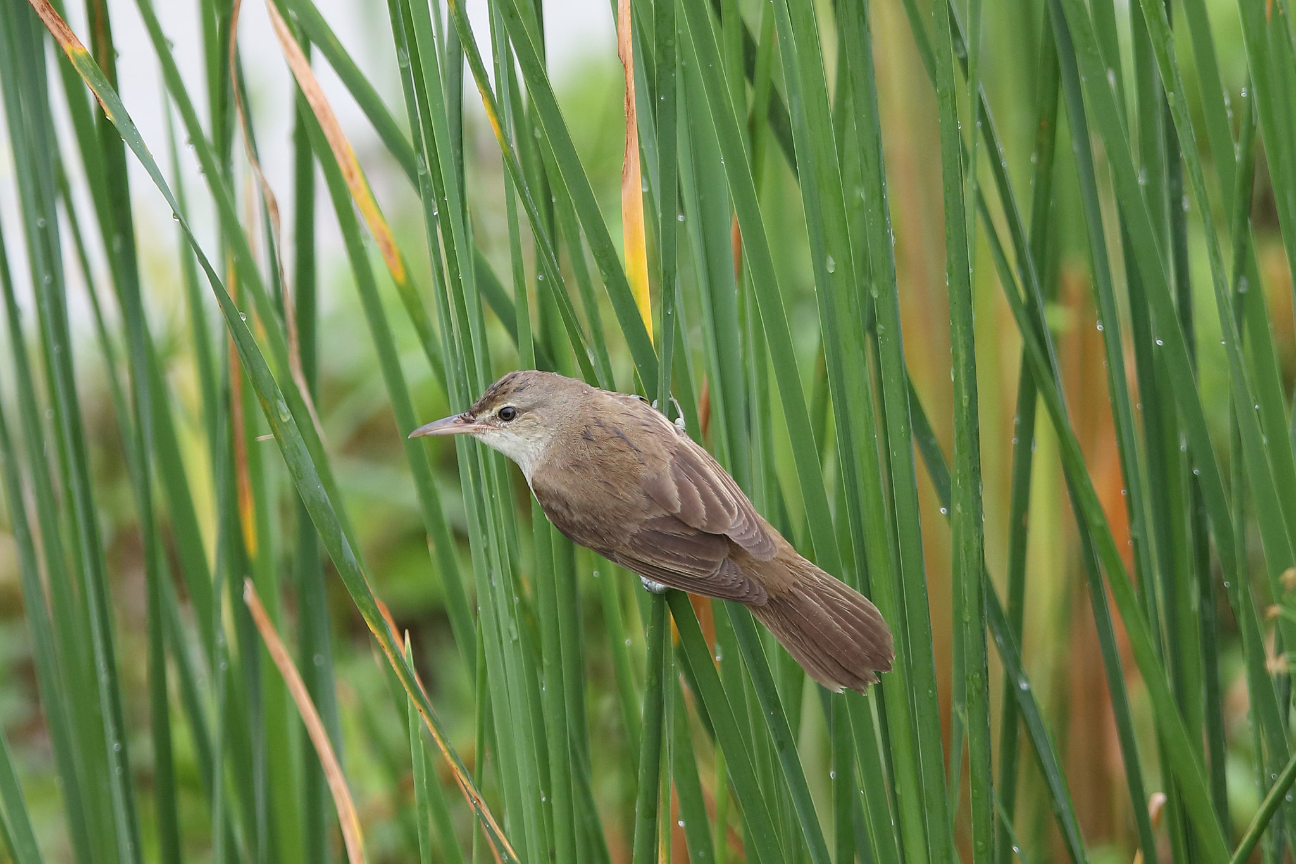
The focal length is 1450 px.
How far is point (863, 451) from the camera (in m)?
0.377
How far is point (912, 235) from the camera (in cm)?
65.1
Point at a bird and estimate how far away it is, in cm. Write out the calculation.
Position in the image: (670, 514)
Endpoints: (488, 390), (888, 666)
Apparent size = sqrt((888 - 488)**2 + (666 - 390)**2) = 486 px
Physical size ~ 15.8 cm
Distance from the camera = focal length * physical size / apparent size = 1450 * 15.8 / 486 = 47.1 cm
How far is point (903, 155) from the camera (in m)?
0.649
